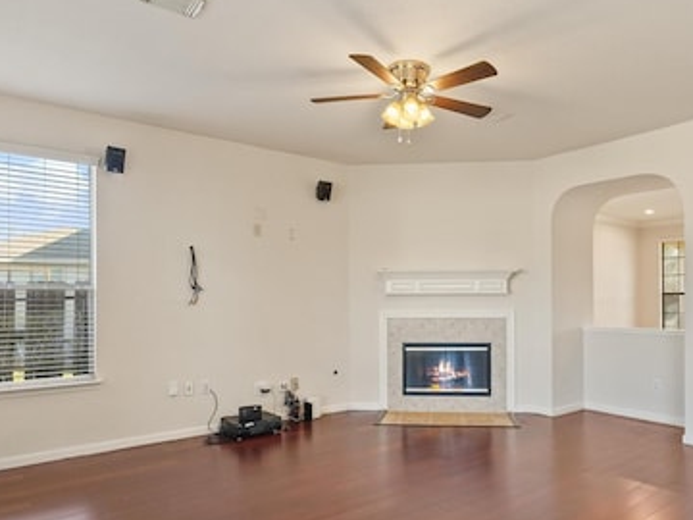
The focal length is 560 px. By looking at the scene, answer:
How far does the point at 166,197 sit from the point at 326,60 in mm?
2145

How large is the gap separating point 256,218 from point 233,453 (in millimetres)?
2153

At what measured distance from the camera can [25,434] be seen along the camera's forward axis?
424 centimetres

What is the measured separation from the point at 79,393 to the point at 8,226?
1.33 m

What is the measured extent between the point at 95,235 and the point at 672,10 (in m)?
4.18

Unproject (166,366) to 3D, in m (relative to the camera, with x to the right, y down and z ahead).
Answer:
(-1.50, 0.92, 4.85)

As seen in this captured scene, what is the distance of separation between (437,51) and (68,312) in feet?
10.9

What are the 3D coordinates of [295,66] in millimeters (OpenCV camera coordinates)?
(-292, -1177, 3538)

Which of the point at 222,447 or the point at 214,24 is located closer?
the point at 214,24

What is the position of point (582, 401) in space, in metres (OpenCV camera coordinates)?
(2.51, 1.50, 5.57)

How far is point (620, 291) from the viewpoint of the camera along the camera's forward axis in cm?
932

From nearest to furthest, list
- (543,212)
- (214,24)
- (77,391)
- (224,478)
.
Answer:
(214,24), (224,478), (77,391), (543,212)

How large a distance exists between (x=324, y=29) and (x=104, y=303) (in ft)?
9.26

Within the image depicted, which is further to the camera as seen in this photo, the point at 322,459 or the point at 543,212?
the point at 543,212

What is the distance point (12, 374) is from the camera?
4241 millimetres

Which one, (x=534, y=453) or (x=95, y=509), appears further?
(x=534, y=453)

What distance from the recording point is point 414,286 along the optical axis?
5.67 m

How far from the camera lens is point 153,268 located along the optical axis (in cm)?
483

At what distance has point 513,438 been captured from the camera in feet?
14.8

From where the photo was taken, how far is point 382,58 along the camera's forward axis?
10.9ft

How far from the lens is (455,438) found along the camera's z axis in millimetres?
4580

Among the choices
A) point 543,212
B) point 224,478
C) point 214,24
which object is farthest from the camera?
point 543,212

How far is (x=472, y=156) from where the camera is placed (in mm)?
5526
